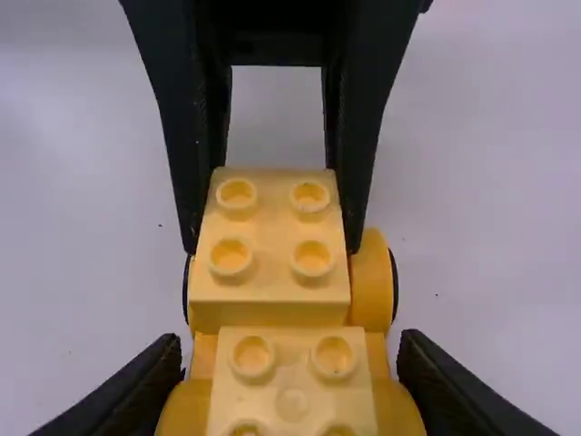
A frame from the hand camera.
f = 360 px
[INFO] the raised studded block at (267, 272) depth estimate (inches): 3
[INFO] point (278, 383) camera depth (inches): 3
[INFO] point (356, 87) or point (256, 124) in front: point (356, 87)
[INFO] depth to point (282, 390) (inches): 3
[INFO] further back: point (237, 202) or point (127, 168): point (127, 168)
